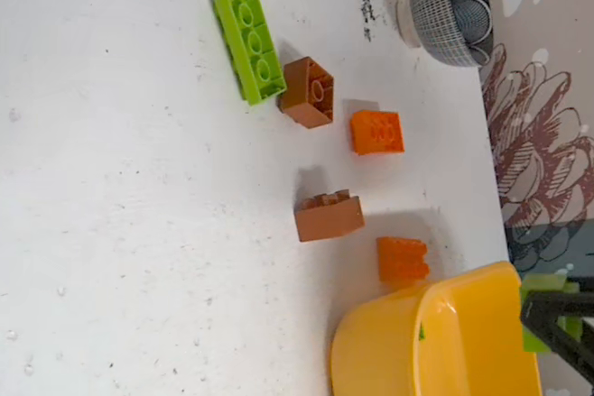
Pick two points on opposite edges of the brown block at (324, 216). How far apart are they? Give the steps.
Real size: about 4.1 cm
Endpoints: (296, 222), (361, 209)
Apparent size = sqrt((361 - 296)^2 + (222 - 209)^2) = 66 px
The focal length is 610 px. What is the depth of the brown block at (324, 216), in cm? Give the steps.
Distance = focal length * real size / apparent size = 610 * 4.1 / 66 = 37.9 cm
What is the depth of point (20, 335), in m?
0.24
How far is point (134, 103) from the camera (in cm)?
30.0
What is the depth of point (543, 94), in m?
0.74
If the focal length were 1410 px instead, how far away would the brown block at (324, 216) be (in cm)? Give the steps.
Distance = focal length * real size / apparent size = 1410 * 4.1 / 66 = 87.6 cm
